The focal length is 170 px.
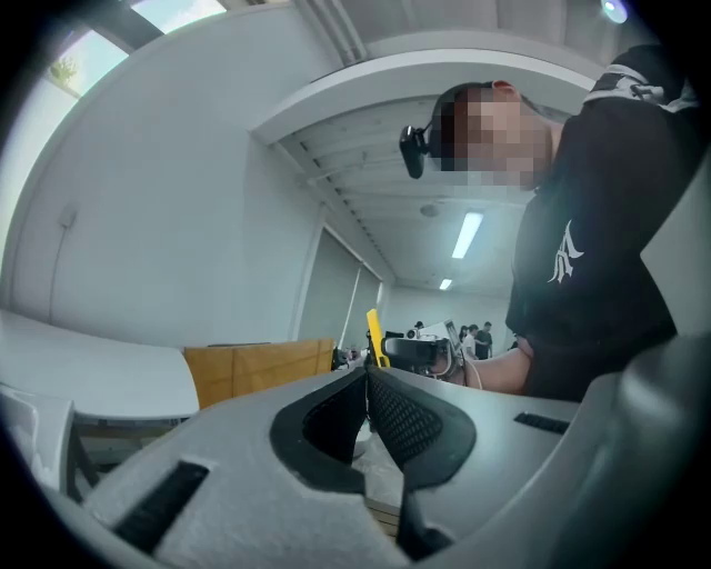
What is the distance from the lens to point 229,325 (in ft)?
3.591

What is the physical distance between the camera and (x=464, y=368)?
26.5 cm

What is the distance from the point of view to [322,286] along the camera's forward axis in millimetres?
2461

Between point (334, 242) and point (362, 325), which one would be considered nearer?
point (334, 242)

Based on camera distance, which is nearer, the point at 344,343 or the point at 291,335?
the point at 291,335

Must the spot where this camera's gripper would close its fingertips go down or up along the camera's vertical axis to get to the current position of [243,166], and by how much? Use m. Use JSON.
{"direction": "up", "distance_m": 0.983}

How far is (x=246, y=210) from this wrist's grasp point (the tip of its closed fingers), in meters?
1.484

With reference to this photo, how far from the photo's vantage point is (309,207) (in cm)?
177.2

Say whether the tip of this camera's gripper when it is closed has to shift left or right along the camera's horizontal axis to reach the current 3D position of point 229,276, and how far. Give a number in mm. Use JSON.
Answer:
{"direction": "left", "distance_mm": 960}

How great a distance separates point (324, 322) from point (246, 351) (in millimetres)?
1502

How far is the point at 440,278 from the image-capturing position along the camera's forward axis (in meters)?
3.932

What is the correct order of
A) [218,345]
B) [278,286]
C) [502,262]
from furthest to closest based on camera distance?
[502,262] → [278,286] → [218,345]

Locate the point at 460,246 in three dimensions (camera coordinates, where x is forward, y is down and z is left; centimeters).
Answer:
(209.6, -54.9, -144.3)

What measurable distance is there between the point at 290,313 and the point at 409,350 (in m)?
1.719

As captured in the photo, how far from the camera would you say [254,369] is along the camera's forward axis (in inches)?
48.38

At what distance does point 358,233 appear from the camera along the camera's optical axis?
2689 mm

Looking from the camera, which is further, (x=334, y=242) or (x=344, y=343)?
(x=344, y=343)

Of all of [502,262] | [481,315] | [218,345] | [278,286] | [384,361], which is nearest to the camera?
[384,361]

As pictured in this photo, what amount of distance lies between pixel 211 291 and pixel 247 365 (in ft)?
2.146

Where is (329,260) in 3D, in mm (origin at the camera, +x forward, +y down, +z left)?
(2530, -380, 425)

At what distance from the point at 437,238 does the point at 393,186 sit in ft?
3.912

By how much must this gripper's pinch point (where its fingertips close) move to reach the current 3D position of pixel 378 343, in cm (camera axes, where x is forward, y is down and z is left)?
(10.8, 2.6, -2.1)

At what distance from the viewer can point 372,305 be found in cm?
442.9

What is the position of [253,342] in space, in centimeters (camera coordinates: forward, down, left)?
(130.8, 51.1, 91.5)

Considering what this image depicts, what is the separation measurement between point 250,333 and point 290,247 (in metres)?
0.910

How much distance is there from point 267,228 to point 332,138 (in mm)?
1066

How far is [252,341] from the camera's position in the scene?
4.256ft
